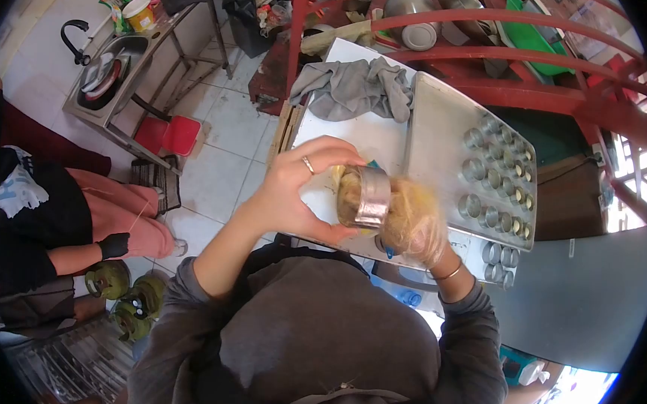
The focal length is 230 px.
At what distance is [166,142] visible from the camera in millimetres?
1016

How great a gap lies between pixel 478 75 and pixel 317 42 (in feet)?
2.159

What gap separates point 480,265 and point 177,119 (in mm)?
1493

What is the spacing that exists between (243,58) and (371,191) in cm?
159.1

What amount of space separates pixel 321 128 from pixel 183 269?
0.380m

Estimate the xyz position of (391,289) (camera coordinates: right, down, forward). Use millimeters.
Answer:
(277, 357, 861)

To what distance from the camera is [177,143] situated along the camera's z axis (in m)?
1.027

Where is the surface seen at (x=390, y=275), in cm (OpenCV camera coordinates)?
(15.3, 16.9, 49.2)

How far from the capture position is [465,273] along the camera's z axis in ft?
0.932

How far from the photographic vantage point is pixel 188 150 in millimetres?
1045

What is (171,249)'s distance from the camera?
3.412ft

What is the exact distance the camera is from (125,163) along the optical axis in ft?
3.224

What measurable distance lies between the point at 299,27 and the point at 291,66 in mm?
194

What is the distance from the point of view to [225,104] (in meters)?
1.254

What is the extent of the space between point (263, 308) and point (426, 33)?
2.574 feet

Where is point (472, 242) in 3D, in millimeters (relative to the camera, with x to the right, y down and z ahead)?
(405, 115, 526)

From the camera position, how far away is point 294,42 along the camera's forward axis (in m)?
0.692

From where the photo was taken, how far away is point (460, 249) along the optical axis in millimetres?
519
